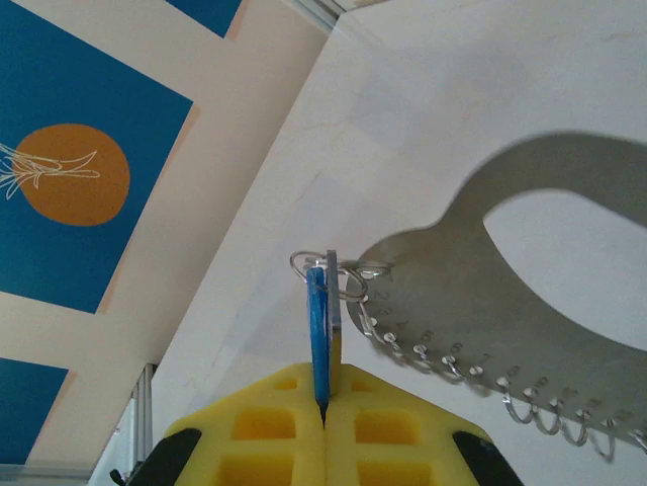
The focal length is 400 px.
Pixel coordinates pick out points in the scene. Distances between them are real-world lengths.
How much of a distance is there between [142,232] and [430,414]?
697mm

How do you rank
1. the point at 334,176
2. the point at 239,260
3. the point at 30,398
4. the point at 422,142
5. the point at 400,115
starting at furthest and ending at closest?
the point at 30,398 > the point at 239,260 > the point at 334,176 > the point at 400,115 > the point at 422,142

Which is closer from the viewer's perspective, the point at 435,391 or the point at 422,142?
the point at 435,391

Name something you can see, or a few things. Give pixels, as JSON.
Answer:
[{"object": "thin wire ring", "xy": [324, 265]}]

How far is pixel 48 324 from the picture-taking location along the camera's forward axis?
0.680 metres

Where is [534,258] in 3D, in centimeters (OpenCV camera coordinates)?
(11.8, 0.9, 21.9)

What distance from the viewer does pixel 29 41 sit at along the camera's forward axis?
1.757 ft

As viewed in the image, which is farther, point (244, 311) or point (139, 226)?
point (139, 226)

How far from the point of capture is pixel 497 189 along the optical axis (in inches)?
10.03

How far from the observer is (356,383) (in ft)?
0.268

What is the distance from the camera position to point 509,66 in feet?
0.934

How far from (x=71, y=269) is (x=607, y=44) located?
0.745 m

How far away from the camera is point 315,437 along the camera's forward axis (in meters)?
0.062

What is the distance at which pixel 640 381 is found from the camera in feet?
0.530

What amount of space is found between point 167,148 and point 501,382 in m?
0.607

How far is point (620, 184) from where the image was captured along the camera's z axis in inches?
7.73

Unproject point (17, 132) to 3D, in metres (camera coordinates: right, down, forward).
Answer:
(-0.438, -0.160, 0.567)

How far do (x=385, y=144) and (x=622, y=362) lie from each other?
265 millimetres
